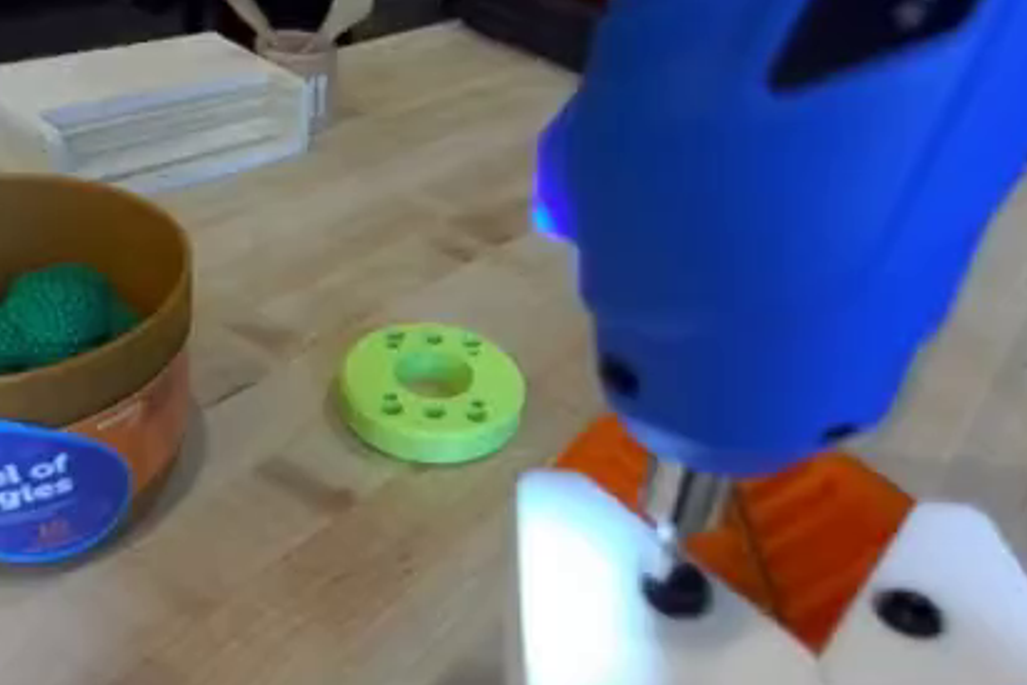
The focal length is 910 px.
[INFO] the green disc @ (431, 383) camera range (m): 0.447
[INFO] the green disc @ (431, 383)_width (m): 0.086
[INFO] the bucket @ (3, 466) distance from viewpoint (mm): 294
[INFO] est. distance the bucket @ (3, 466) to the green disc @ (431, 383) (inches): 8.0
